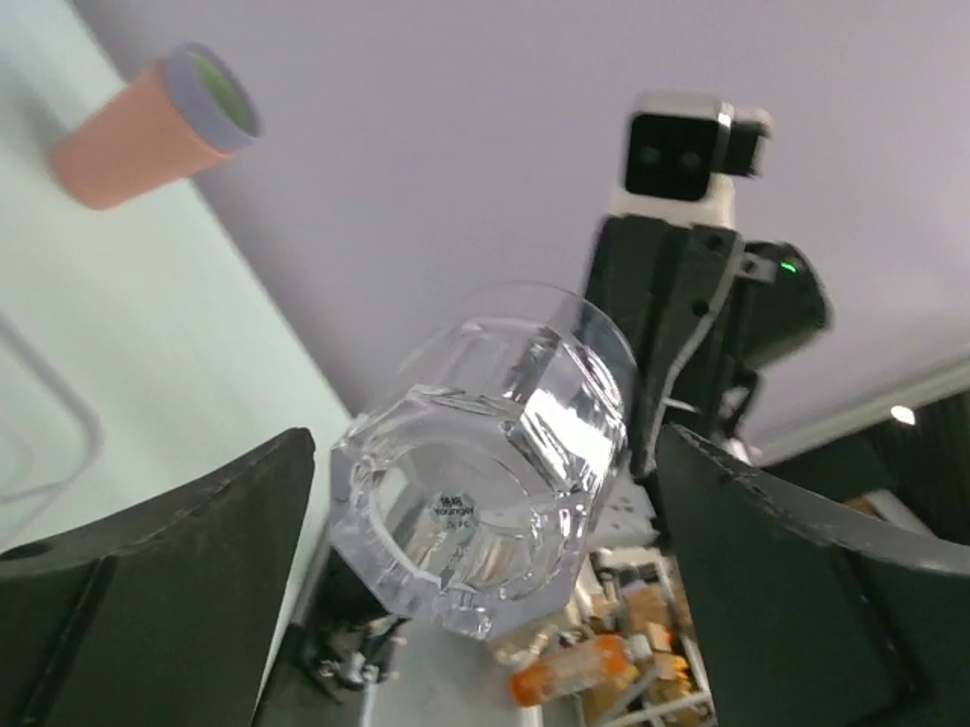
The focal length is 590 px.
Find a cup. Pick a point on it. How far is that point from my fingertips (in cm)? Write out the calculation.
Where the fingertips would meet: at (482, 438), depth ~ 14.9 cm
Cup: at (184, 117), depth ~ 45.5 cm
Ahead = object depth - fingertip depth = 45.5 - 14.9 = 30.6 cm
Right of the fingertips ~ -23.6 cm
Down from the fingertips ~ -21.3 cm
Straight-line distance = sqrt(ahead**2 + right**2 + down**2) = sqrt(30.6**2 + (-23.6)**2 + (-21.3)**2) = 44.1 cm
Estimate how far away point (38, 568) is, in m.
0.066
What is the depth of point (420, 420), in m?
0.142
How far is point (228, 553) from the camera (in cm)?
10.3
